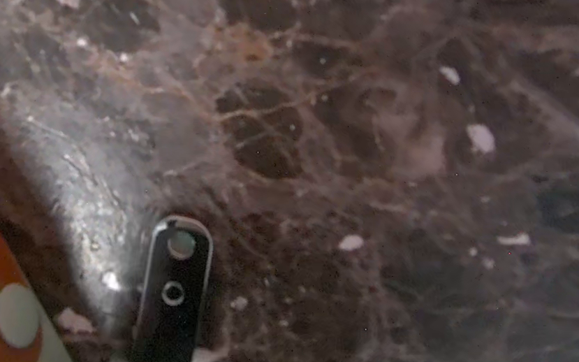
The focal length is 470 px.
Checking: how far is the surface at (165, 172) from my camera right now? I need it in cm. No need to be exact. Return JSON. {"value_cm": 9}
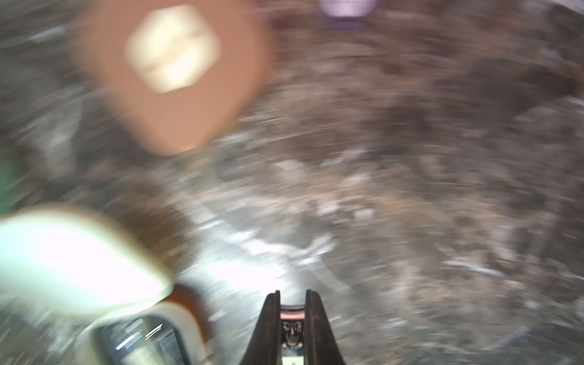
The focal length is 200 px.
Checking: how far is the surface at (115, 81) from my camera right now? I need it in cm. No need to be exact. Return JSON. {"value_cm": 14}
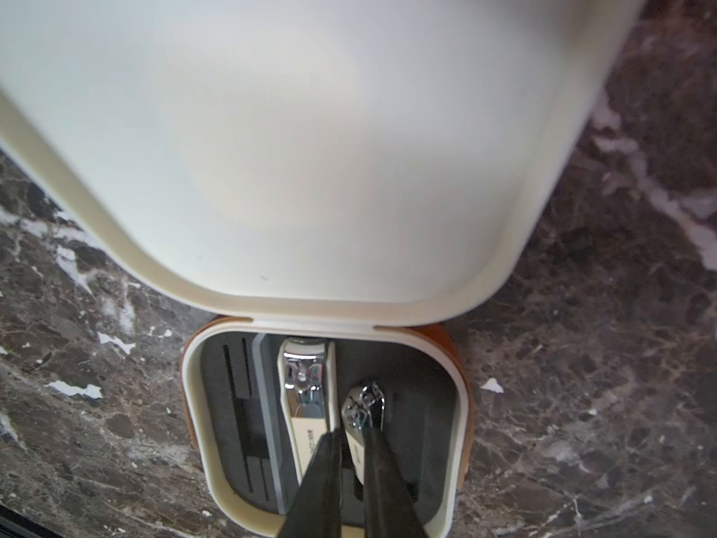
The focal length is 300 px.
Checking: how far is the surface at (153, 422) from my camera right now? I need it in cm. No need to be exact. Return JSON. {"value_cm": 15}
